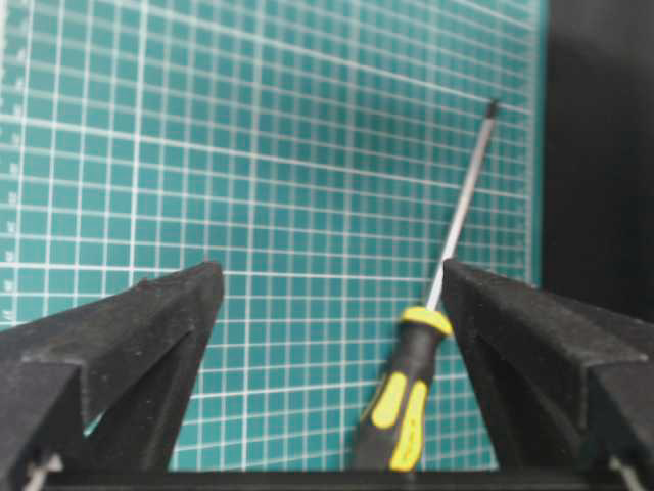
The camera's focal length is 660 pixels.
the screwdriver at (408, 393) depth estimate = 29.2 cm.
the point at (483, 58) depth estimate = 34.8 cm.
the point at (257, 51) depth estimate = 27.2 cm.
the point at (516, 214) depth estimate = 36.4 cm.
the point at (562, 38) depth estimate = 38.5 cm.
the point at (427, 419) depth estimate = 32.5 cm.
